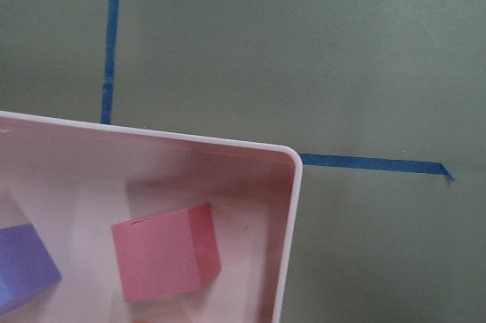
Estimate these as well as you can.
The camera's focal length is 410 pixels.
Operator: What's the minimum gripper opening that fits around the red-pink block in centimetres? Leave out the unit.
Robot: 8.0
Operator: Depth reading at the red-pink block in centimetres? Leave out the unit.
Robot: 31.4
